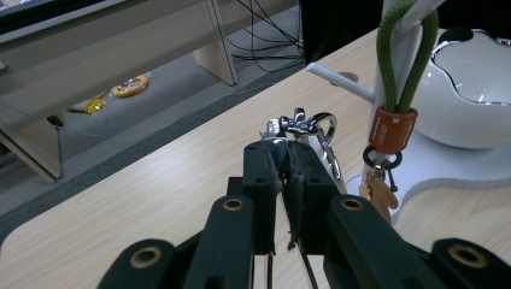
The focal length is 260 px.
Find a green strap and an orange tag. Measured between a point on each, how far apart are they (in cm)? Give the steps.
Green strap: pixel (399, 107), depth ≈ 16.6 cm
Orange tag: pixel (393, 124), depth ≈ 17.0 cm
Difference across the image ≈ 1.1 cm
Depth difference = 17.0 - 16.6 = 0.4 cm
Total distance = sqrt(difference across the image^2 + depth difference^2) = sqrt(1.1^2 + 0.4^2) = 1.2 cm
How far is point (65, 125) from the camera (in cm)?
187.7
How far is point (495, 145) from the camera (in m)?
0.25
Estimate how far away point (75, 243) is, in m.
0.31
